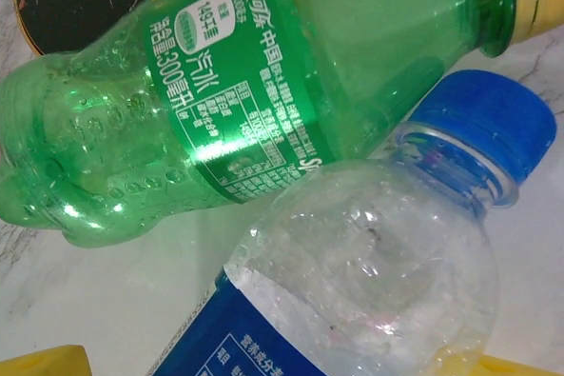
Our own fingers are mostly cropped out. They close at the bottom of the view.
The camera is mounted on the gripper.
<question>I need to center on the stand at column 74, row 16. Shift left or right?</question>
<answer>Going by the photo, left.</answer>
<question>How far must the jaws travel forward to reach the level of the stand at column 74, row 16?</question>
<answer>Estimated 0.108 m.</answer>
